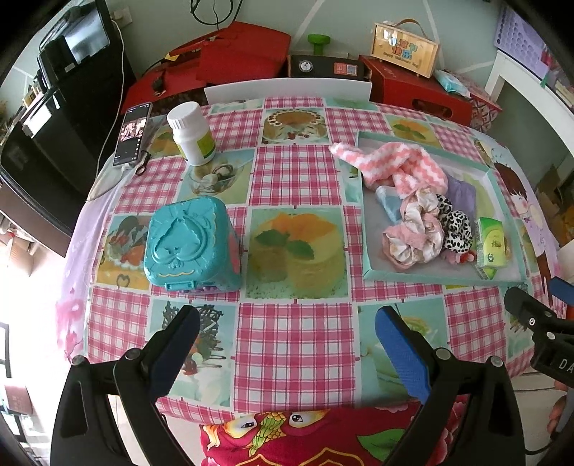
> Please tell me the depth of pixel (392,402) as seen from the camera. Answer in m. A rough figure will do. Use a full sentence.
Along the camera's viewing axis, pixel (392,402) is 0.17 m out.
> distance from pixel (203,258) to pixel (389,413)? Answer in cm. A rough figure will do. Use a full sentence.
Pixel (203,258) and pixel (389,413) are 21 cm apart.
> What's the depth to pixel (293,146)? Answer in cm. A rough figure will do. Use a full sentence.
Looking through the camera, pixel (293,146) is about 33 cm away.
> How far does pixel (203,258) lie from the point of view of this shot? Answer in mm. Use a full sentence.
The camera sees pixel (203,258) at a depth of 165 mm.
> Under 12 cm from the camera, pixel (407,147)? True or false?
False
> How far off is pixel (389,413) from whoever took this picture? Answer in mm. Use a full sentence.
Seen from the camera, pixel (389,413) lies at a depth of 138 mm.
